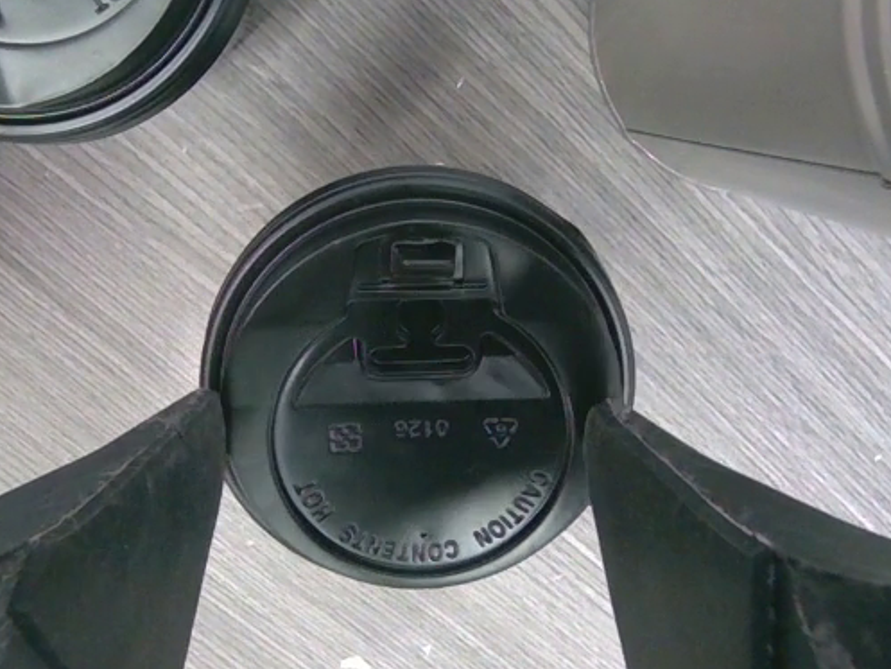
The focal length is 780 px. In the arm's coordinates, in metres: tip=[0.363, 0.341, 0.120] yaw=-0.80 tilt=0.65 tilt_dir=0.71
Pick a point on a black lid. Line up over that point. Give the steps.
Black lid: pixel (24, 4)
Spot straight below the gripper: (403, 413)
Offset right in the picture: about -0.063 m
Offset up in the picture: about 0.074 m
Picture right, in the arm's axes = (cos(yaw), sin(yaw)) = (cos(-0.80), sin(-0.80)) = (0.697, -0.717)
Picture up, in the arm's axes = (-sin(yaw), cos(yaw)) = (0.717, 0.697)
Move = offset right * picture right + offset up * picture up = -0.063 * (0.697, -0.717) + 0.074 * (0.717, 0.697) = (0.009, 0.097) m
Target = tip + move = (0.363, 0.341) + (0.009, 0.097) = (0.372, 0.438) m
Length of the move = sqrt(0.009^2 + 0.097^2) = 0.097 m
Already lined up (within 0.02 m)? 0.097 >= 0.02, so no
